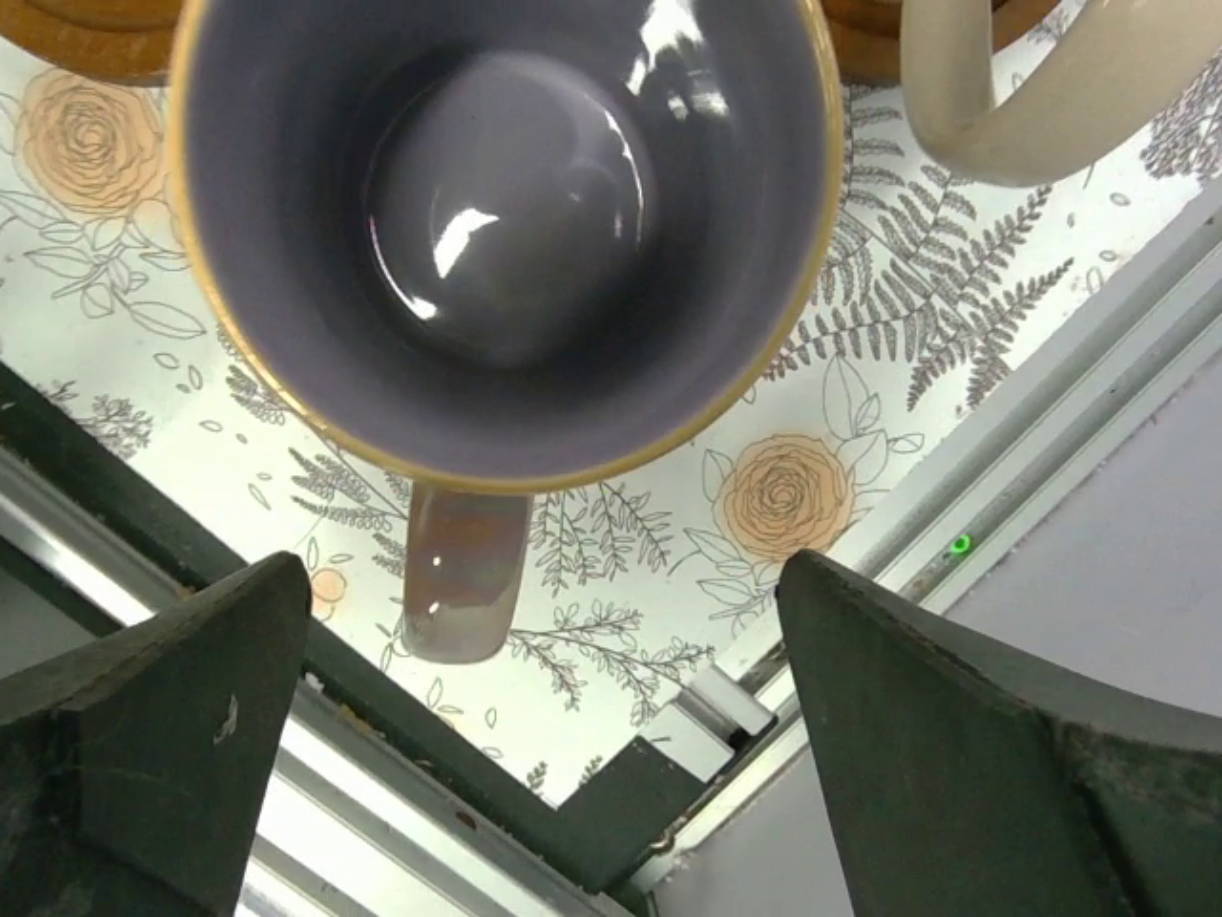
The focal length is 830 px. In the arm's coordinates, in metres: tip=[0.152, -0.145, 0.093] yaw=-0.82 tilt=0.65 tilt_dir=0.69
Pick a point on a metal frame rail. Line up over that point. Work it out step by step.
Metal frame rail: pixel (1064, 363)
Going straight down, the gripper lands at: (531, 458)
Gap right in the picture ~ 0.170 m
Gap up in the picture ~ 0.024 m
Picture right, in the arm's axes = (cos(yaw), sin(yaw)) = (cos(-0.82), sin(-0.82)) = (0.682, -0.731)
Picture up, in the arm's axes = (-sin(yaw), cos(yaw)) = (0.731, 0.682)
Move = gap right * picture right + gap up * picture up = 0.170 * (0.682, -0.731) + 0.024 * (0.731, 0.682) = (0.133, -0.108) m
New position = tip + move = (0.152, -0.145) + (0.133, -0.108) = (0.285, -0.253) m
Length of the move = sqrt(0.133**2 + (-0.108)**2) = 0.171 m
Lined up already (within 0.02 m)? 0.171 >= 0.02, so no
